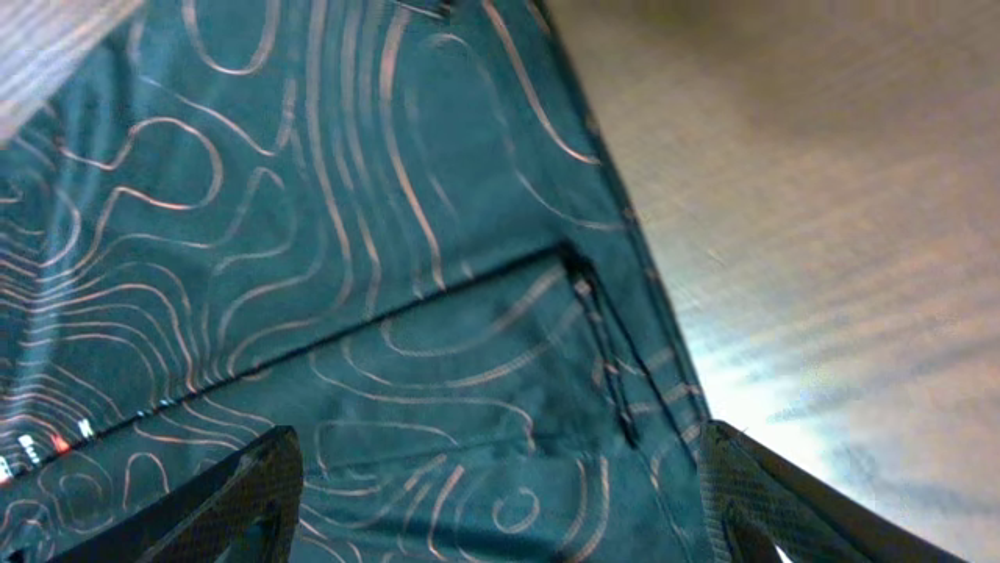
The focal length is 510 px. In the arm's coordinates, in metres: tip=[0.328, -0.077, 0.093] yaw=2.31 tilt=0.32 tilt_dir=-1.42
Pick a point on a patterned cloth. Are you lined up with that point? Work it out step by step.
Patterned cloth: pixel (346, 282)
Going straight down, the gripper lands at: (569, 305)
Error right in the picture ≈ -0.096 m
Error up in the picture ≈ 0.001 m
Picture right, in the arm's axes = (cos(yaw), sin(yaw)) = (cos(2.31), sin(2.31)) = (-0.674, 0.739)
Picture up, in the arm's axes = (-sin(yaw), cos(yaw)) = (-0.739, -0.674)
Move = error right × picture right + error up × picture up = -0.096 × (-0.674, 0.739) + 0.001 × (-0.739, -0.674) = (0.064, -0.072) m
New position = tip + move = (0.328, -0.077) + (0.064, -0.072) = (0.392, -0.149) m
Distance to move = √(0.064² + (-0.072)²) = 0.096 m
Lined up (within 0.02 m)? 0.096 ≥ 0.02, so no
